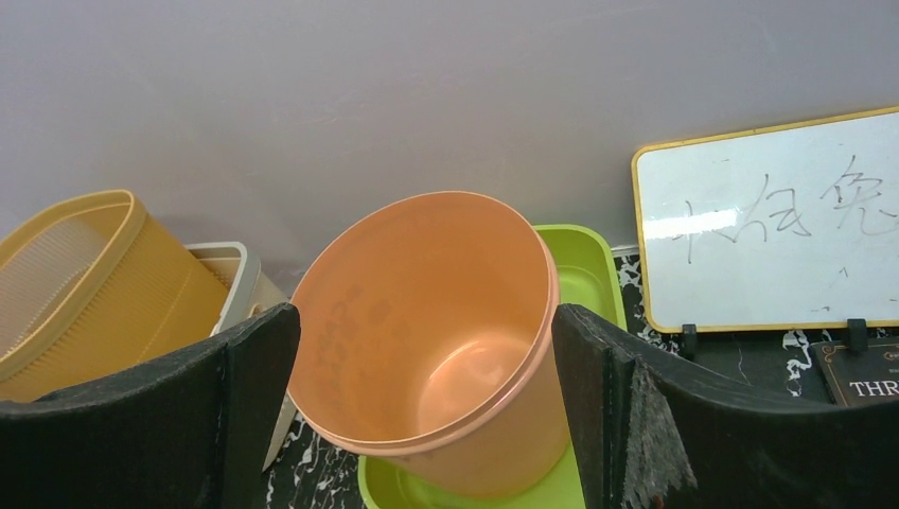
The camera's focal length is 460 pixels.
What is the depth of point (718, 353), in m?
0.50
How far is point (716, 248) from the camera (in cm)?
49.2
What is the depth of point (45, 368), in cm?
43.8
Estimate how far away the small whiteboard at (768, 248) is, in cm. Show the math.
Physical span: about 21.0 cm
Endpoints: (765, 129), (771, 329)
Span in pixels = sqrt((771 - 765)^2 + (329 - 129)^2) = 200 px
Depth = focal length * physical span / span in pixels = 460 * 21.0 / 200 = 48.3 cm
